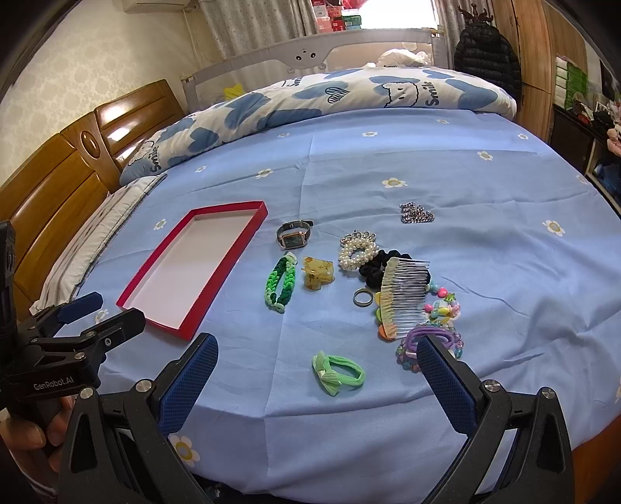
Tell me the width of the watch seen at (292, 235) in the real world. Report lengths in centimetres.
5.3 centimetres
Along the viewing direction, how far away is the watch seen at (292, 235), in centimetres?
36.0 centimetres
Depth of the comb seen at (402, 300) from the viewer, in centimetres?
24.2 centimetres
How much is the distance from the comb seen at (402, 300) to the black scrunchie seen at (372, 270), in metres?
0.057 metres
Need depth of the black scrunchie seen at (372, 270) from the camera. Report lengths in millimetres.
283 millimetres
